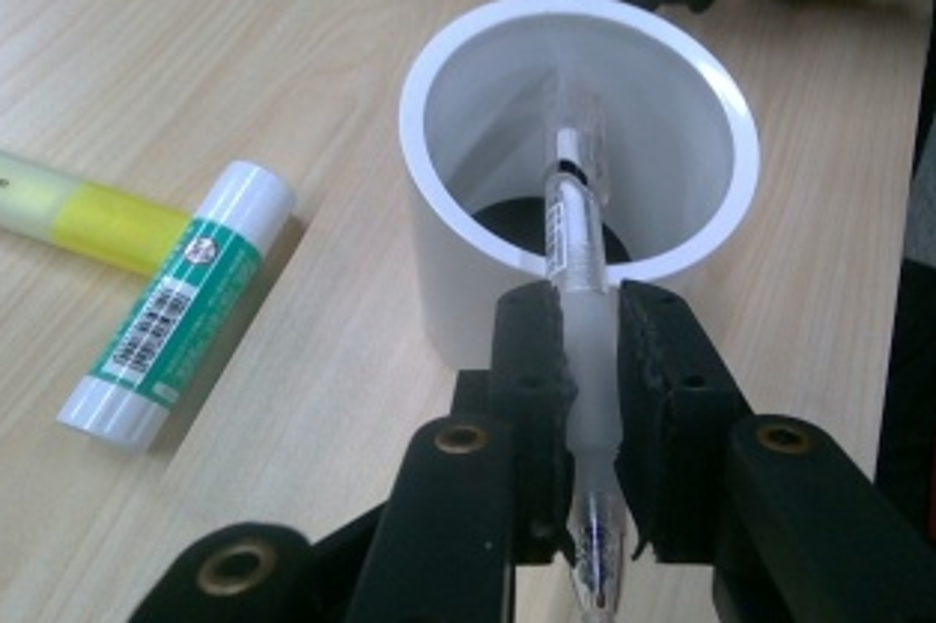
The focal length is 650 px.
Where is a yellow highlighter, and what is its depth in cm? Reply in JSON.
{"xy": [28, 198], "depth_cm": 21.2}
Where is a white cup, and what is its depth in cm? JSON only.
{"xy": [445, 263], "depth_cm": 15.7}
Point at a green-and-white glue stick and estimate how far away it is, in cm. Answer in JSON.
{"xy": [174, 302], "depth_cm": 19.4}
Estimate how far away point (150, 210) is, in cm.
21.6
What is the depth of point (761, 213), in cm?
26.7
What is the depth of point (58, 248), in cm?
22.2
